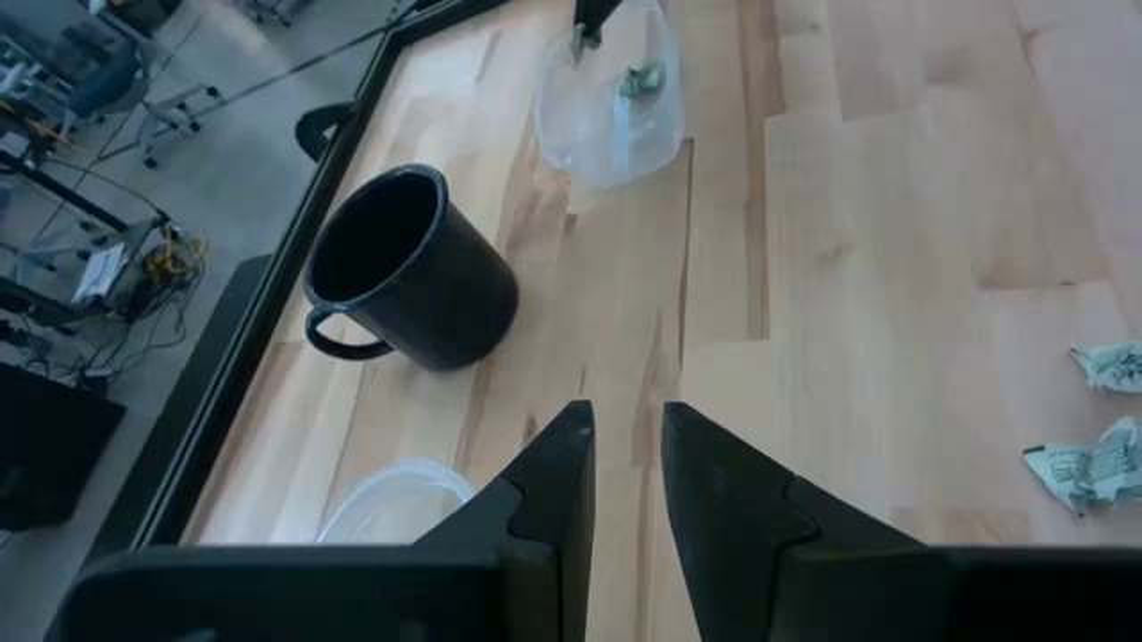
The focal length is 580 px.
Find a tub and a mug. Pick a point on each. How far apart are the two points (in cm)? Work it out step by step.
Tub: at (616, 115), depth ≈ 42.0 cm
Mug: at (405, 268), depth ≈ 29.3 cm
Offset in the image plane ≈ 17.0 cm
Depth offset = 42.0 − 29.3 = 12.7 cm
Distance = √(offset in the image plane² + depth offset²) = √(17.0² + 12.7²) = 21.2 cm
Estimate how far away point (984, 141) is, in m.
0.28
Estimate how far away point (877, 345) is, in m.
0.26
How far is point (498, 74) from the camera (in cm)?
53.4
